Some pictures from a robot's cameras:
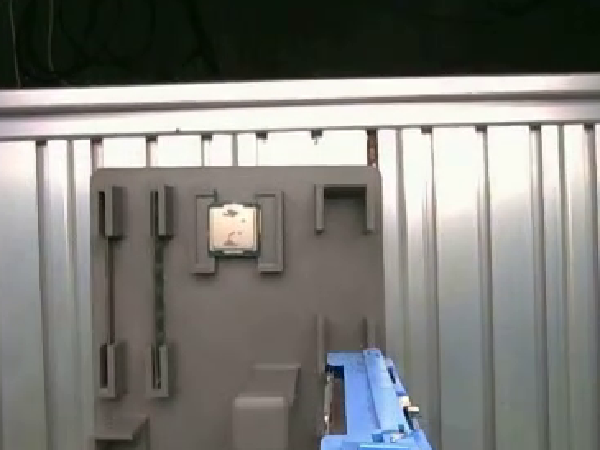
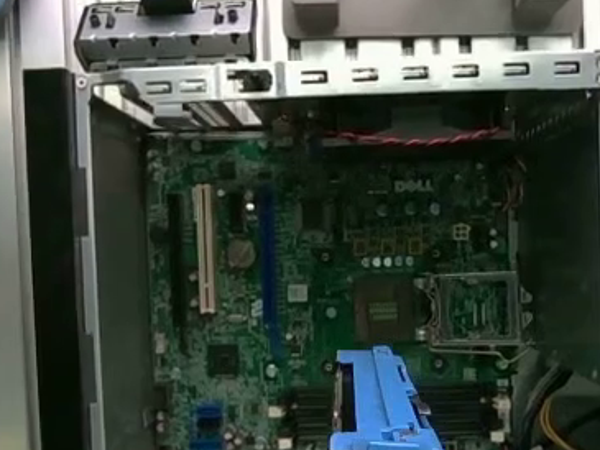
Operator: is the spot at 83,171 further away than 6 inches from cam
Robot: Yep.
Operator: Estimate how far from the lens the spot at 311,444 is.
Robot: 17.0 inches.
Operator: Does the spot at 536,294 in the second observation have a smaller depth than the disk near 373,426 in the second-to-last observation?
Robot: Nope.
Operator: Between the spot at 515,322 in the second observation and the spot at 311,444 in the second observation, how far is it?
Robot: 6.2 inches.
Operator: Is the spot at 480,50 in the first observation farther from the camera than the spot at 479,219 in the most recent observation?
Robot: Yep.
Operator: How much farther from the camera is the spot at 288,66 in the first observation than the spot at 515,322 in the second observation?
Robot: 34.8 inches.
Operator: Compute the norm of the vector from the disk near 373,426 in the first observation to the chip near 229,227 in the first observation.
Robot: 11.8 inches.
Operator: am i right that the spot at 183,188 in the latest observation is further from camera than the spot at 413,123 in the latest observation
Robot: Yep.
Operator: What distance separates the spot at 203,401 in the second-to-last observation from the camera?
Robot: 18.1 inches.
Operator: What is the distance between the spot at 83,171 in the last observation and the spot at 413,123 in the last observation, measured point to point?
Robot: 5.9 inches.
